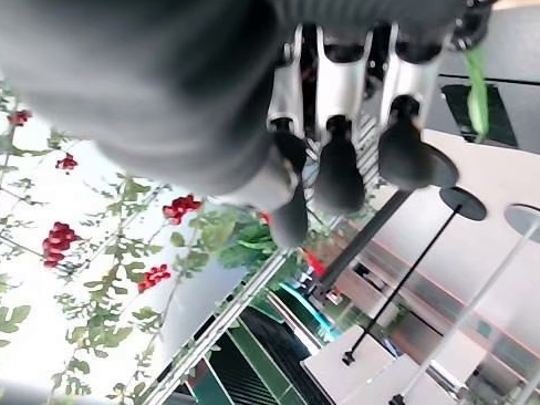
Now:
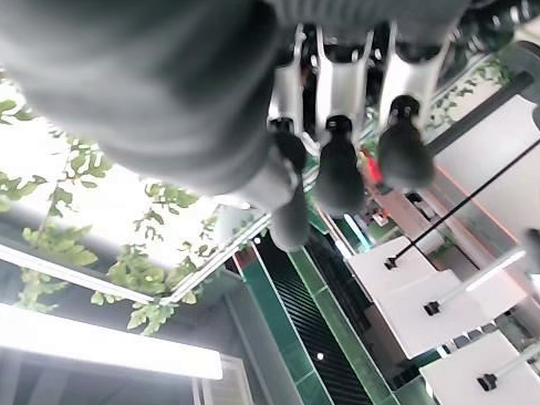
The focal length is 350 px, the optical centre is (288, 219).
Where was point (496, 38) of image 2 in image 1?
moved
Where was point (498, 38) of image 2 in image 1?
moved
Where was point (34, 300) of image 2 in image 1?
out of view
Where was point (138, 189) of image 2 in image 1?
[59, 335]
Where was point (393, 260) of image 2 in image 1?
[350, 354]
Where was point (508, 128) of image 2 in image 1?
[424, 207]
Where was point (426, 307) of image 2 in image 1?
[391, 402]
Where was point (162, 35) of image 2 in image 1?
on the gripper
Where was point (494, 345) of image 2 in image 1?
out of view
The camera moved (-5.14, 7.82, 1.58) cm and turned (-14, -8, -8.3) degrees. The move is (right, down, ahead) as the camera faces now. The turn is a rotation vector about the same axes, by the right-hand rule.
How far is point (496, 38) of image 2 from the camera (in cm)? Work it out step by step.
In image 1: it moved, so can't triangulate
Depth by eye ≈ 15.2 cm
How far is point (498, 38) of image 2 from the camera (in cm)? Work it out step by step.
In image 1: it moved, so can't triangulate
Depth by eye ≈ 15.2 cm
